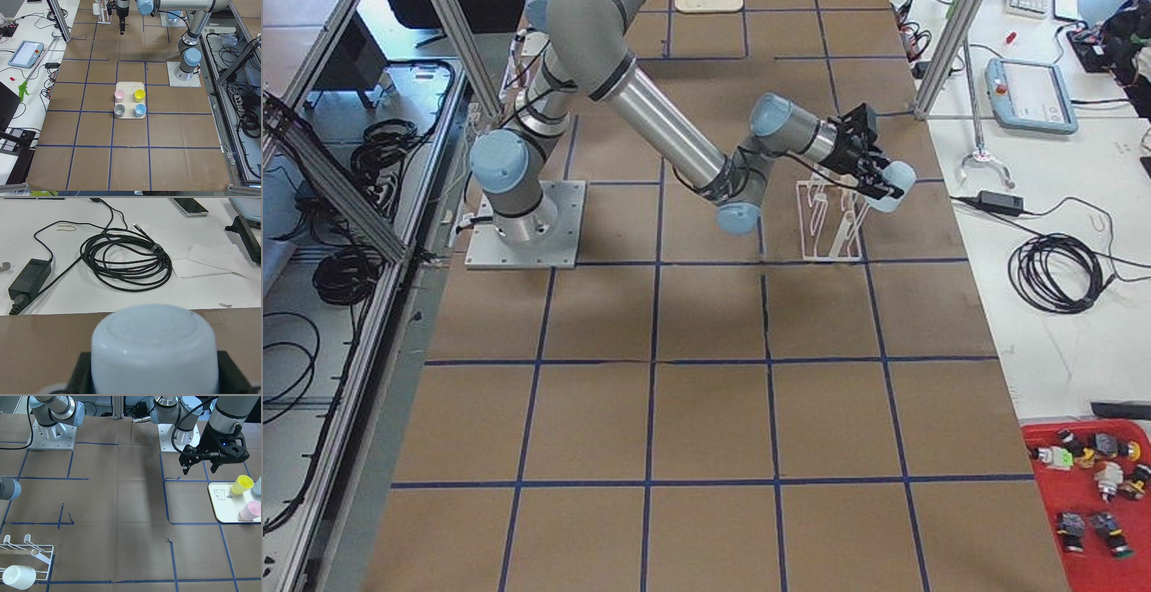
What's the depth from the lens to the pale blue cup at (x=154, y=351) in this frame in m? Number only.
0.116

